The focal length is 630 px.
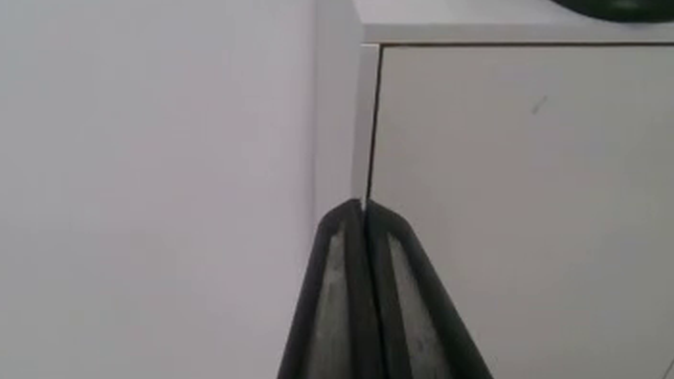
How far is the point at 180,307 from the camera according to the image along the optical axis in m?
0.72

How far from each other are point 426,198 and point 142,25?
1.110 feet

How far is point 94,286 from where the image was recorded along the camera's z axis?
0.69 m

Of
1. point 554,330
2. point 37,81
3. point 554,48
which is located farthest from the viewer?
point 37,81

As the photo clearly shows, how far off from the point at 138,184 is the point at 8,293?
221mm

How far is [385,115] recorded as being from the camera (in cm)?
30.4

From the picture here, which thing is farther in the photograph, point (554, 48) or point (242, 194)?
point (242, 194)

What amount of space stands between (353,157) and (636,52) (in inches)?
5.66

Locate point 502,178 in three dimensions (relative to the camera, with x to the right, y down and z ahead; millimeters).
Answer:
(87, -5, 337)

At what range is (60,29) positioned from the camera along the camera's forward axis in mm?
543

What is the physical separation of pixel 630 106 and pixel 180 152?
0.42 m

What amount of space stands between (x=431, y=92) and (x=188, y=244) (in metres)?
0.44

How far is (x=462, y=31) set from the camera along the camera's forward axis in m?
0.29

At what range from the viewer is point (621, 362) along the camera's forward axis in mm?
448

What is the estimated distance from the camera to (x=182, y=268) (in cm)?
69.3

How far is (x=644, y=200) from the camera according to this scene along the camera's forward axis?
361 mm

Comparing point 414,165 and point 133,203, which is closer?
point 414,165

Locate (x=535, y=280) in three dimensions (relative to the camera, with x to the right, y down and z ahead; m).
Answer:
(0.122, 0.057, 0.385)

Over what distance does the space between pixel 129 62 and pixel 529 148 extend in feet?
1.26

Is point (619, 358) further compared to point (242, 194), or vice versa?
point (242, 194)

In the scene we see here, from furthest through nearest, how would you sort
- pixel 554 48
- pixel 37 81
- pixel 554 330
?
1. pixel 37 81
2. pixel 554 330
3. pixel 554 48

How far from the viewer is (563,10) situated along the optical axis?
30.7 centimetres

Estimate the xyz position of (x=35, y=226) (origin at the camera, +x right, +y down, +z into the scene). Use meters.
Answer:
(-0.320, 0.040, 0.644)
